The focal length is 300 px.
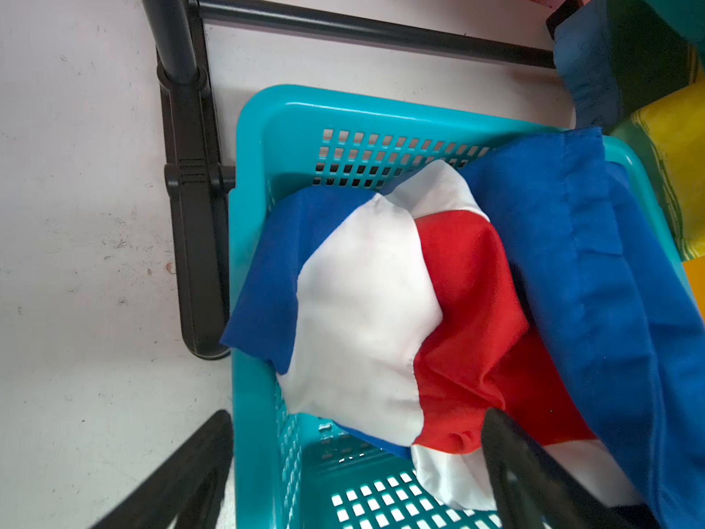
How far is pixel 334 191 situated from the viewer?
0.559 ft

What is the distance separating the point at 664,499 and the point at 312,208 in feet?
0.593

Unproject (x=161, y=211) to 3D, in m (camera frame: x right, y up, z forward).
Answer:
(-0.146, 0.038, 0.228)

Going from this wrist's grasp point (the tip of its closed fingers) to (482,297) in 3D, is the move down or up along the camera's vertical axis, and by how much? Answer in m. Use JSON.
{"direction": "up", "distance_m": 0.033}

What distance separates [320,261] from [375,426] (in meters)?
0.082

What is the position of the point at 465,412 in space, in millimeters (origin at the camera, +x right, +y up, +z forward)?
(59, -71, 152)

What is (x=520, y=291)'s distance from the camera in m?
0.154

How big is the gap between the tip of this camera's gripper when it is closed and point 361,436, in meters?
0.085

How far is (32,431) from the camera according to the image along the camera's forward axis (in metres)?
0.179

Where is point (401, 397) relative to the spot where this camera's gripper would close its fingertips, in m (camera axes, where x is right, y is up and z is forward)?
(0.024, -0.015, 0.057)

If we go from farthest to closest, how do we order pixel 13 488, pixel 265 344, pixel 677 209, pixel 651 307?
pixel 677 209
pixel 13 488
pixel 651 307
pixel 265 344

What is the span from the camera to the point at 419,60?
35.6 cm

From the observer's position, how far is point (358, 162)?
21.2 cm

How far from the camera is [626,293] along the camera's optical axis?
0.421 feet

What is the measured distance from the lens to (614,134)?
292 millimetres

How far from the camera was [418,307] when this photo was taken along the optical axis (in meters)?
0.171

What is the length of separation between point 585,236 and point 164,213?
10.79 inches

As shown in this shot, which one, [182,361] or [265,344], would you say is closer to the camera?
[265,344]

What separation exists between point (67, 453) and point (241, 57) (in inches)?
12.36

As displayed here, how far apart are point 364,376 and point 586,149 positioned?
0.178 metres

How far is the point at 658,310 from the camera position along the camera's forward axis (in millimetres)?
142

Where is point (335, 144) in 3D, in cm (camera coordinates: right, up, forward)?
(-1.1, 7.4, 19.5)

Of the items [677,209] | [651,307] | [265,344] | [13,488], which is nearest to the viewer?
[265,344]

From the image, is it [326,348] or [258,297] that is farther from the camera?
[326,348]

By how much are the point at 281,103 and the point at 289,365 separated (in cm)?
13.1

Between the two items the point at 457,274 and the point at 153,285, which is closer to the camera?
the point at 457,274

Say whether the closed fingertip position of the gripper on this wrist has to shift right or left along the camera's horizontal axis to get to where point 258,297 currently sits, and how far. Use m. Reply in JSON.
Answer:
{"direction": "left", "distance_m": 0.041}
